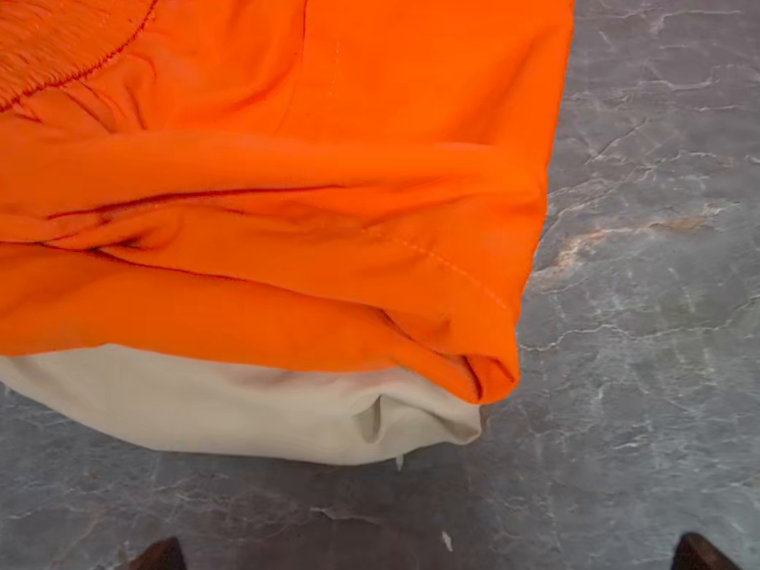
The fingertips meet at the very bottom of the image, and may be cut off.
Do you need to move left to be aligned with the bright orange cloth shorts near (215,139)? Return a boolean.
true

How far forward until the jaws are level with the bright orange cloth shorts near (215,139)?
10.5 centimetres more.

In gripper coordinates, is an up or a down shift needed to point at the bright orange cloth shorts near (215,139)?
The gripper should go up.

